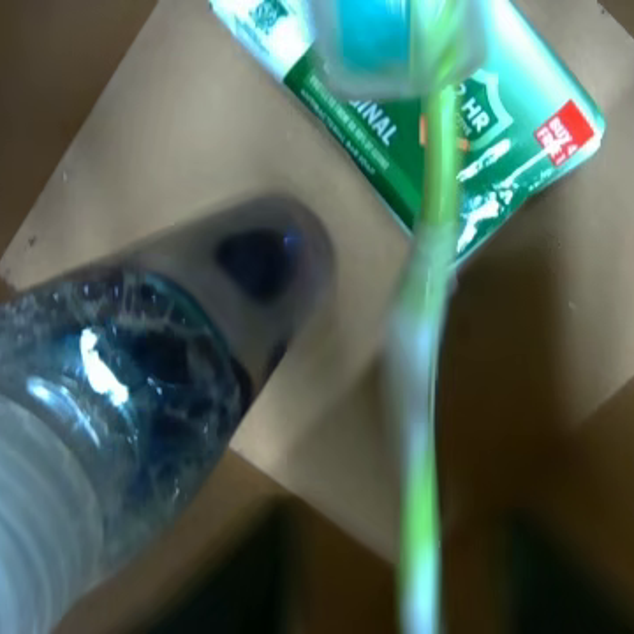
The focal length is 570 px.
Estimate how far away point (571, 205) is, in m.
0.170
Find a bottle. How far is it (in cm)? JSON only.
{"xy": [34, 432], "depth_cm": 7.6}
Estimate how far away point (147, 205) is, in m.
0.179
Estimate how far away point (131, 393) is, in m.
0.085
